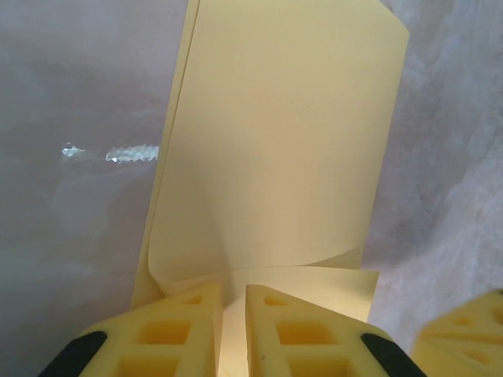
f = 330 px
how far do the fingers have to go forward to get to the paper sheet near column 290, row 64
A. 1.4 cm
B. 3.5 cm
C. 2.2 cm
B
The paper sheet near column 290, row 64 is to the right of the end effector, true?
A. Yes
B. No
A
